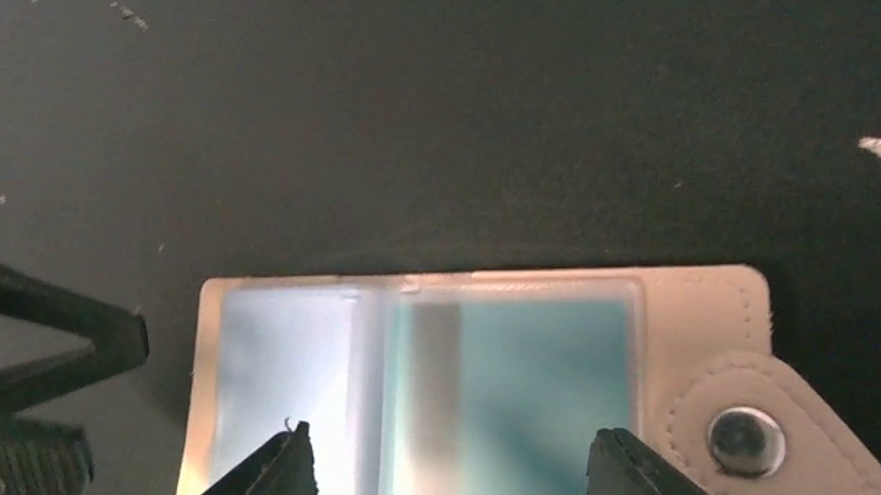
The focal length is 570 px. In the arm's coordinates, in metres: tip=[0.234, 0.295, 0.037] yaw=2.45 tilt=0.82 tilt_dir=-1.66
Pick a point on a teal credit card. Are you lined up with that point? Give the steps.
Teal credit card: pixel (501, 388)
Spot straight below the gripper: (516, 445)
Error right in the picture: about -0.003 m
Error up in the picture: about 0.011 m
Picture right, in the arm's axes = (cos(yaw), sin(yaw)) = (cos(2.45), sin(2.45)) = (-0.770, 0.638)
Picture up, in the arm's axes = (-sin(yaw), cos(yaw)) = (-0.638, -0.770)
Move = error right * picture right + error up * picture up = -0.003 * (-0.770, 0.638) + 0.011 * (-0.638, -0.770) = (-0.005, -0.010) m
Target = tip + move = (0.234, 0.295) + (-0.005, -0.010) = (0.229, 0.285) m
Length of the move = sqrt((-0.005)^2 + (-0.010)^2) = 0.011 m
Lined up (within 0.02 m)? 0.011 < 0.02, so yes
